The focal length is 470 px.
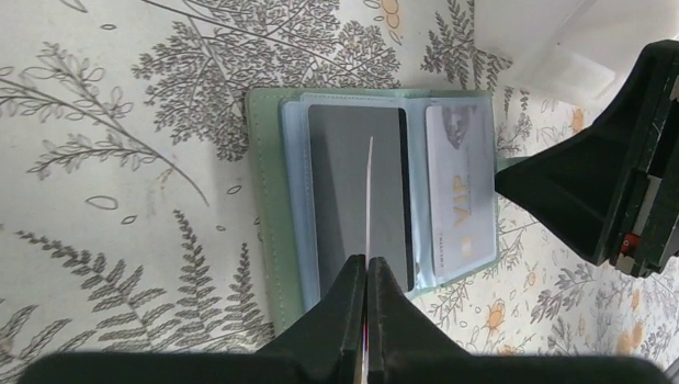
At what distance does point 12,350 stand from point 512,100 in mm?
276

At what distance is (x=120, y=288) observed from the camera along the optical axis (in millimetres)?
152

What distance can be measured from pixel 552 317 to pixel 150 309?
288 millimetres

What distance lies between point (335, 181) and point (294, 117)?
31 millimetres

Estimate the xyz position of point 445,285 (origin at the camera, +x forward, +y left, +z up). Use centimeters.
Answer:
(25.2, -5.8, -5.1)

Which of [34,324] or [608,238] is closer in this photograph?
[34,324]

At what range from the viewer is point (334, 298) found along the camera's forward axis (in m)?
0.104

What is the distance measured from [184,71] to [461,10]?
16.4 cm

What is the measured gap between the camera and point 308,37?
0.641ft

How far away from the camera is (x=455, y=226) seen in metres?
0.243

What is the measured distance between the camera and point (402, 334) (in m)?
0.084

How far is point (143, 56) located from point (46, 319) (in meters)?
0.084

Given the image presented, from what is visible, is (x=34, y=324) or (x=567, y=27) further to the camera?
(x=567, y=27)

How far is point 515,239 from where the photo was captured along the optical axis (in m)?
0.299

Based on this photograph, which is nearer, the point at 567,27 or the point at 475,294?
the point at 567,27

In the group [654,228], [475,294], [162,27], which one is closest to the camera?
[162,27]

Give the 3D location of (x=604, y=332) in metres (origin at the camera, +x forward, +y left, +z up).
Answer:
(0.402, -0.240, -0.127)

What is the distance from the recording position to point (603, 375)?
3.1 centimetres

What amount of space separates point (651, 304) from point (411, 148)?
0.424 m

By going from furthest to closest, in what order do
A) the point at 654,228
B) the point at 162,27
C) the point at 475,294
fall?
the point at 475,294 → the point at 654,228 → the point at 162,27

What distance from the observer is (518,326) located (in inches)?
11.98

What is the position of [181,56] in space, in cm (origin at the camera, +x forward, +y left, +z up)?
(16.3, 5.2, 4.5)

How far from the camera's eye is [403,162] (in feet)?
0.710
